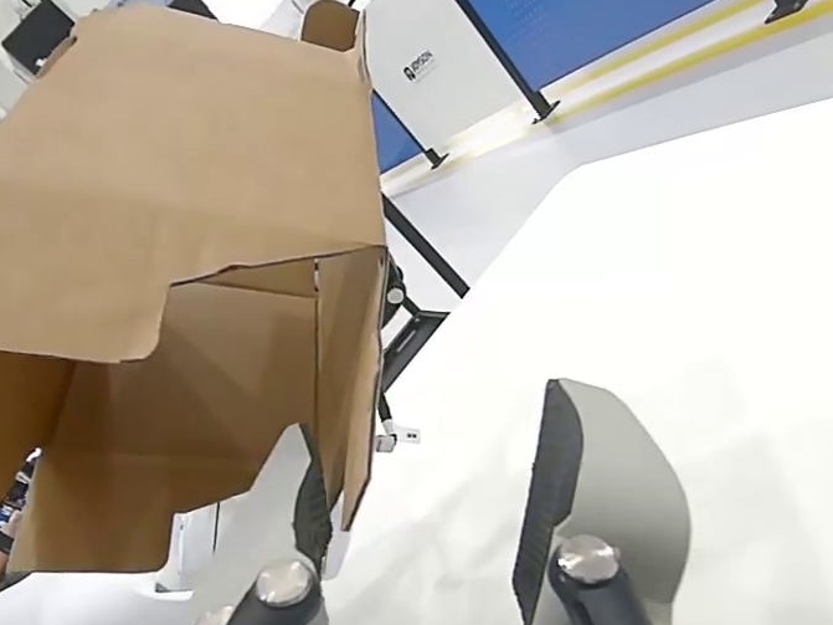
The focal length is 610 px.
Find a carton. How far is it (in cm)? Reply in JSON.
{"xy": [153, 286], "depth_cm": 11.0}
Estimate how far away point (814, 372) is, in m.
0.304
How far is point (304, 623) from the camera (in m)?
0.081
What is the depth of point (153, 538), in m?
0.173
